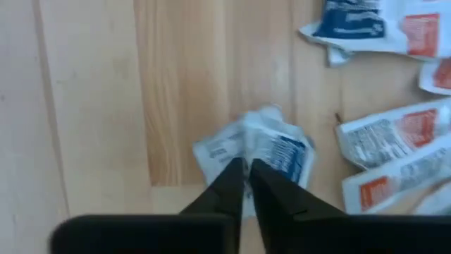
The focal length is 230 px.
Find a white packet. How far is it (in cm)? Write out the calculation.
Pixel: (379, 138)
Edge pixels: (391, 110), (405, 155)
Apparent size = √((405 - 391)² + (155 - 110)²) = 47 px
Actual size ≈ 2.6 cm
Depth = focal length · actual size / apparent size = 230 · 2.6 / 47 = 12.7 cm
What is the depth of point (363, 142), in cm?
12.1
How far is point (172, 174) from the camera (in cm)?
11.9
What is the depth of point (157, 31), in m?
0.113
